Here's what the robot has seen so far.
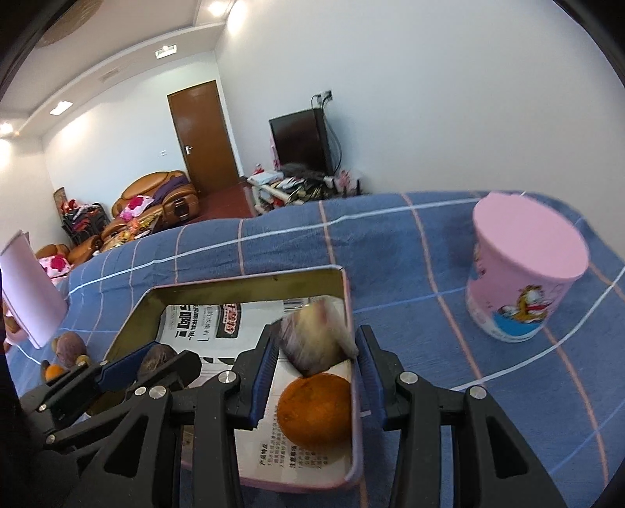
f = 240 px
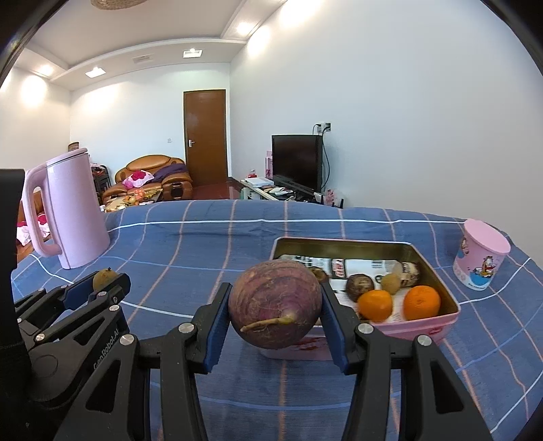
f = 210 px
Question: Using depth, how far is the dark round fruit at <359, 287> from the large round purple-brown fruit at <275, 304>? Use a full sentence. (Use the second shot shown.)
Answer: The distance of the dark round fruit at <359, 287> from the large round purple-brown fruit at <275, 304> is about 6.7 inches.

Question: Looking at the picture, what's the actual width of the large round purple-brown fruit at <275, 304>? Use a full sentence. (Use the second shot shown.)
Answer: The width across the large round purple-brown fruit at <275, 304> works out to 1.8 inches.

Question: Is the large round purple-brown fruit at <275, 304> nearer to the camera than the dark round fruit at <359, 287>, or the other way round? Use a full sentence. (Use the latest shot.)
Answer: Depth-wise, of the dark round fruit at <359, 287> and the large round purple-brown fruit at <275, 304>, the nearer is the large round purple-brown fruit.

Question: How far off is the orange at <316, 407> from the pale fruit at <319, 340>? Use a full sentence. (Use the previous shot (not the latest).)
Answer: Taking depth into account, the pale fruit at <319, 340> and the orange at <316, 407> are 1.5 inches apart.

